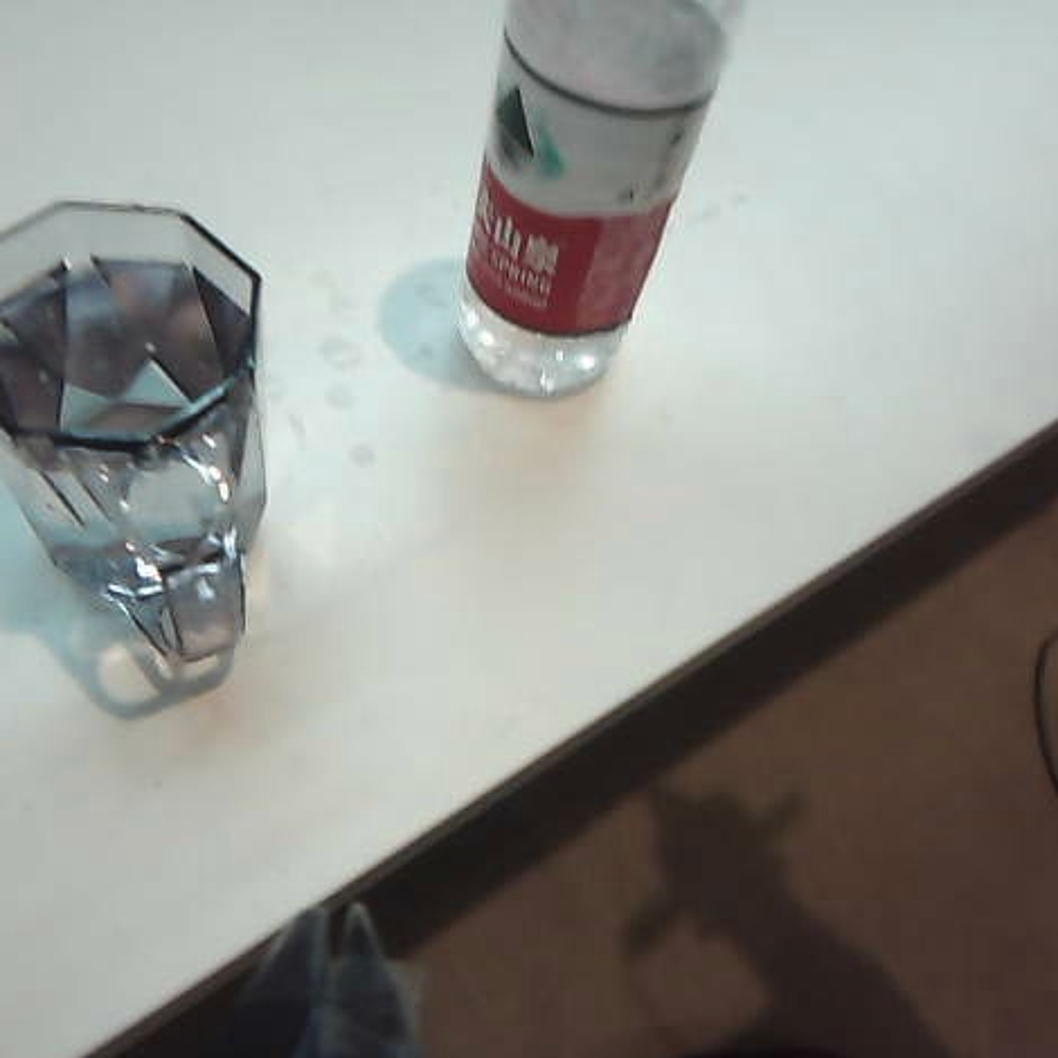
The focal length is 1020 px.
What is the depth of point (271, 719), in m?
0.318
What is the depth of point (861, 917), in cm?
112.5
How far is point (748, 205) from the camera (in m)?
0.461
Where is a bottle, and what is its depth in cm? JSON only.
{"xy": [606, 79], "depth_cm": 28.4}
